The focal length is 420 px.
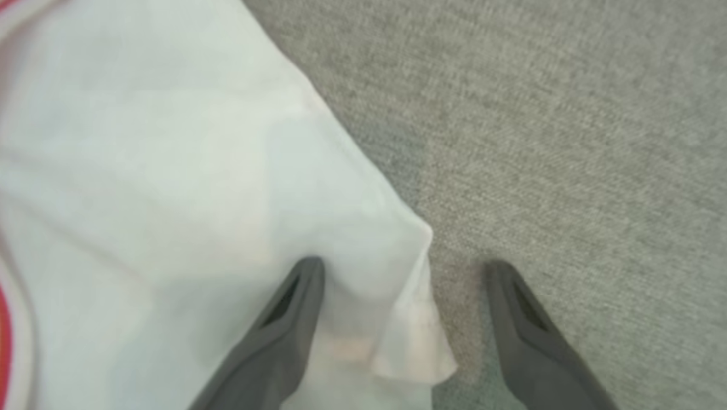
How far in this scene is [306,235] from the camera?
9.2cm

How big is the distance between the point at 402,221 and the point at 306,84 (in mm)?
34

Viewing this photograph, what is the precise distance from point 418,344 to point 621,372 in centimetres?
4.9

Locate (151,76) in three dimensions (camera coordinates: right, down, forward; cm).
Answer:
(-4.4, -2.7, 9.0)

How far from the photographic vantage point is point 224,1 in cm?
8.6

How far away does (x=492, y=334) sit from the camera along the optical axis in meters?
0.09

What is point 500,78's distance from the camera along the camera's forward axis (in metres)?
0.09

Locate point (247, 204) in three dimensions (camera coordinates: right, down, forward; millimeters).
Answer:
(-25, 0, 91)

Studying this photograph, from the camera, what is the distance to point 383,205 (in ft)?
0.29

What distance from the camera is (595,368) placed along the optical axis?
0.300ft

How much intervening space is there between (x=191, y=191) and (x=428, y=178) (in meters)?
0.05

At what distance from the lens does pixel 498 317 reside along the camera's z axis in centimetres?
8.5

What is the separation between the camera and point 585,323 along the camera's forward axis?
9.0 centimetres

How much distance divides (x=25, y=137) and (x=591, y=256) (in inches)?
4.96

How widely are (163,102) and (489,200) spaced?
7.3 cm

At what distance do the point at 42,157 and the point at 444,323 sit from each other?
95mm

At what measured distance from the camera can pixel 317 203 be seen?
0.09 meters

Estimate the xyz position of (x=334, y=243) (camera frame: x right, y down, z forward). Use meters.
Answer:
(-0.006, 0.009, 0.092)
